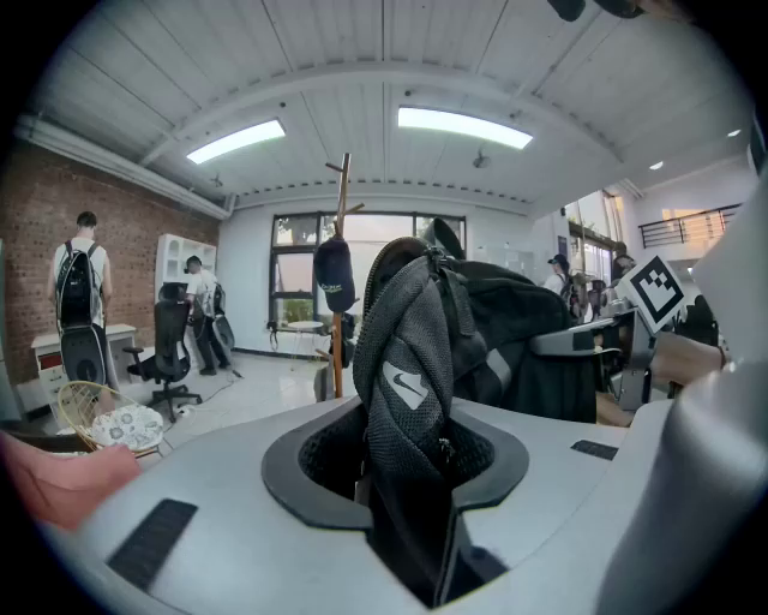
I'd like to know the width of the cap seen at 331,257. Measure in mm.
135 millimeters
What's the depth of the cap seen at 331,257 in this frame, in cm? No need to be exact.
62 centimeters
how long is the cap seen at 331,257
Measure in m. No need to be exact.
0.27 meters
